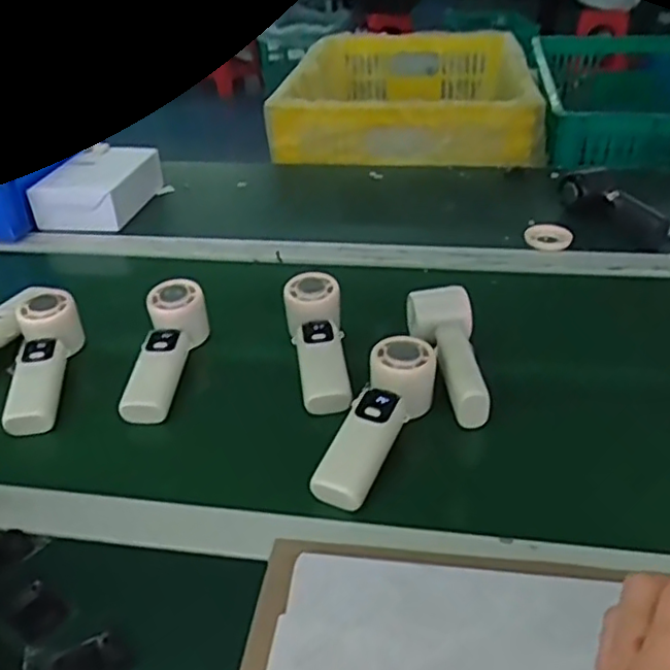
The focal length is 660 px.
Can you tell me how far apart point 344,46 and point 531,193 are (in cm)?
85.8

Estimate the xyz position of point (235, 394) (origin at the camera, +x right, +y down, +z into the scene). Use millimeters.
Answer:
(-93, 55, 615)

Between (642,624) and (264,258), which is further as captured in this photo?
(264,258)

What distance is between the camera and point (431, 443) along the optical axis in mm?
568

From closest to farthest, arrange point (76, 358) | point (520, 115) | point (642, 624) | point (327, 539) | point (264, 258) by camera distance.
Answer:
point (642, 624), point (327, 539), point (76, 358), point (264, 258), point (520, 115)

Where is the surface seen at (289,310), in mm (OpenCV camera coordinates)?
(-46, -25, 667)

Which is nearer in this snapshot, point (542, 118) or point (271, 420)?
point (271, 420)

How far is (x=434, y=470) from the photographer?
22.16 inches

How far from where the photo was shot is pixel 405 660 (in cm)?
38.3

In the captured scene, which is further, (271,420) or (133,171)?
(133,171)

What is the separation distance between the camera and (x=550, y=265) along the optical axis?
2.588 feet

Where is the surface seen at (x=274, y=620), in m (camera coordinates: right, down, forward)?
(-0.038, 0.178, 0.412)

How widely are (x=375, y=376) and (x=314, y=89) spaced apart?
93.6cm

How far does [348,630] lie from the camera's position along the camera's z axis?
0.403m

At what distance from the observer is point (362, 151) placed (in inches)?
45.06

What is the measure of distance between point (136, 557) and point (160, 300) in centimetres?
27.5

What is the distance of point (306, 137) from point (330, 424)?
717 millimetres

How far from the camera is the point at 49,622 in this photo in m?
0.424

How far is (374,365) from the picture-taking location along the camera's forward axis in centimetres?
56.8

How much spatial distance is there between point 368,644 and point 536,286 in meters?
0.525

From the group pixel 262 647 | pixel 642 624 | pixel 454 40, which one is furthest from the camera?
pixel 454 40

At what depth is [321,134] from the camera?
1128mm

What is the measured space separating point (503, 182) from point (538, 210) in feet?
0.277
